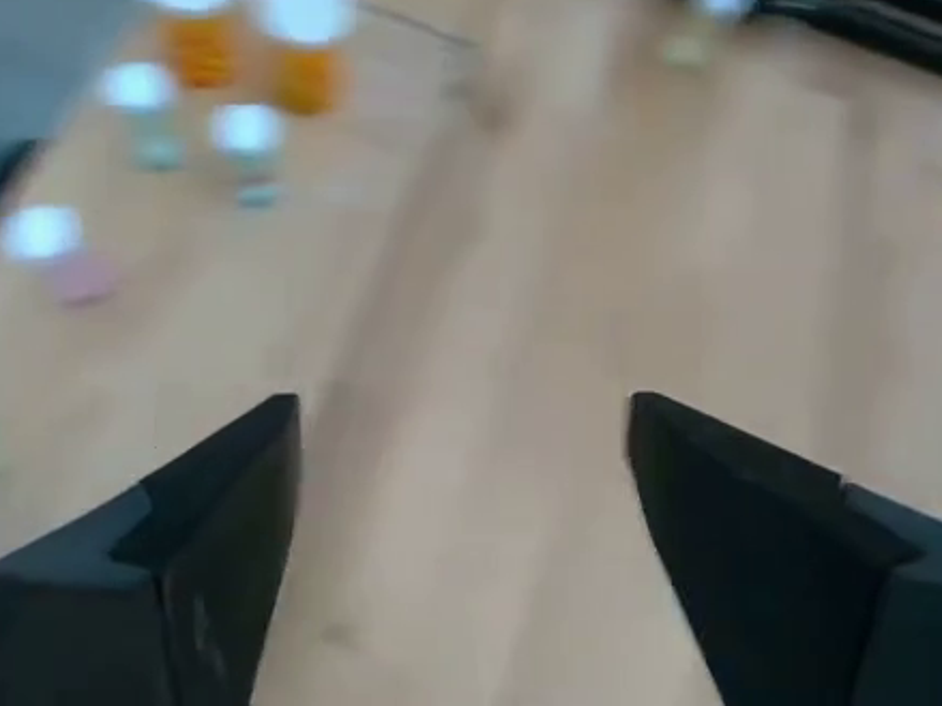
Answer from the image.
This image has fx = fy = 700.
which direction should the robot hand go, and how much, to face the white cap located at (303, 1) straight on

Left by 61 millimeters and up by 82 millimeters

Looking at this photo, what's the depth of the white cap located at (303, 1)?

359 millimeters

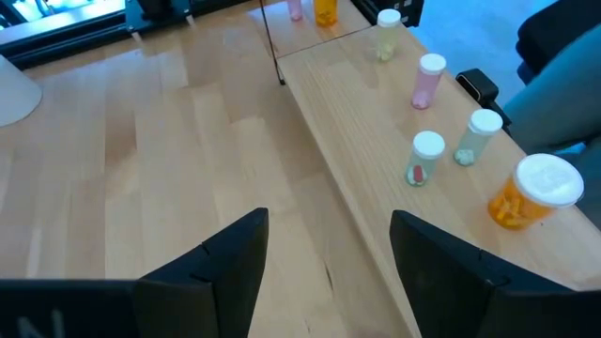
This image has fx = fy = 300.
Looking at this photo, what's the depth of the white cap located at (549, 182)?

229 millimeters

